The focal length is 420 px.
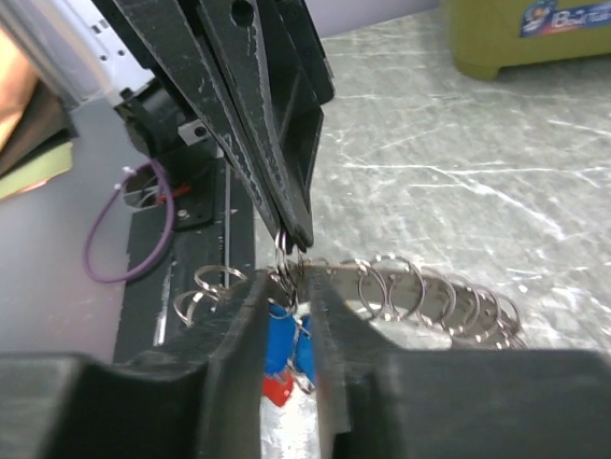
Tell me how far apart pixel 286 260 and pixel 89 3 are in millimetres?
400

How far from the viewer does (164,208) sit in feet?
1.79

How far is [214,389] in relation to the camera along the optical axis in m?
0.07

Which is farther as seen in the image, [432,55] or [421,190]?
[432,55]

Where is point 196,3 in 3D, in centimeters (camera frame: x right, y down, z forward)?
(-3.7, -7.7, 14.2)

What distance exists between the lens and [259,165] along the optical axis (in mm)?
146

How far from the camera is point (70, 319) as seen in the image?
1.571 ft

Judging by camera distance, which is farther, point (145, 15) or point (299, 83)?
point (299, 83)

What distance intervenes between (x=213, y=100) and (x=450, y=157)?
16.06 inches

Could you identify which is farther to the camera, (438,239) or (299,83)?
(438,239)

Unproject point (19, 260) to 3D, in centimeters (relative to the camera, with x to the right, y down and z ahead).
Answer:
(-38.1, 4.1, 55.7)

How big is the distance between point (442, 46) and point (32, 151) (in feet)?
2.23

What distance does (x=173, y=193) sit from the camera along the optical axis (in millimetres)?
549

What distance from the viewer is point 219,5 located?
5.47 inches

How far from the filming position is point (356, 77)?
0.63m

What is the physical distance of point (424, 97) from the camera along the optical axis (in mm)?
569

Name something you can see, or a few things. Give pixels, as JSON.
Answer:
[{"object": "red key", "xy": [275, 387]}]

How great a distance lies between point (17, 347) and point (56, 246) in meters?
0.14
